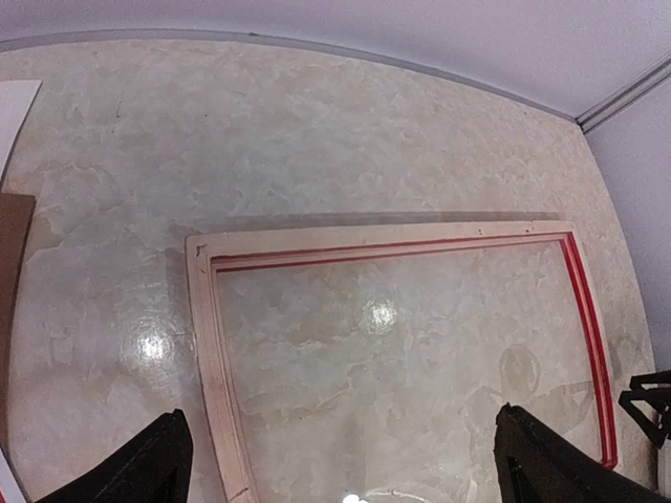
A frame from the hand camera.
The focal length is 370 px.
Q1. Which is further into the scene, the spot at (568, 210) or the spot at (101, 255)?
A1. The spot at (568, 210)

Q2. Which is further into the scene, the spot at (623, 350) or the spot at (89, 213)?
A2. The spot at (623, 350)

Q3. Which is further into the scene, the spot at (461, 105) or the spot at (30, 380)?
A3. The spot at (461, 105)

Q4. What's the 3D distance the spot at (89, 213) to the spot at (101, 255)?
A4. 1.3 inches

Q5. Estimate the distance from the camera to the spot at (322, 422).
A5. 9.1 inches

